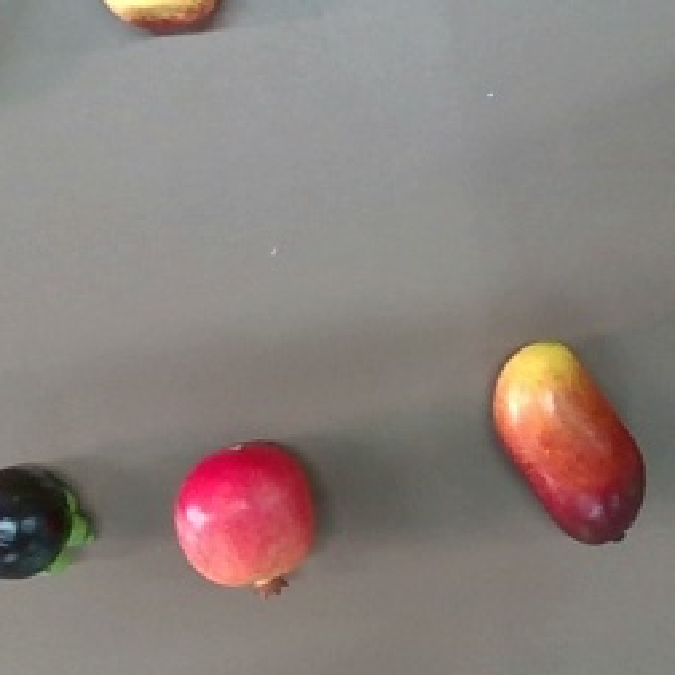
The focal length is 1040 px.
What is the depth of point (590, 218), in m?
0.582
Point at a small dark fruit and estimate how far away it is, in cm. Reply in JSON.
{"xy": [22, 523], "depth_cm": 57.0}
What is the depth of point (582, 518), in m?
0.566
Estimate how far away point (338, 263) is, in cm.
58.9
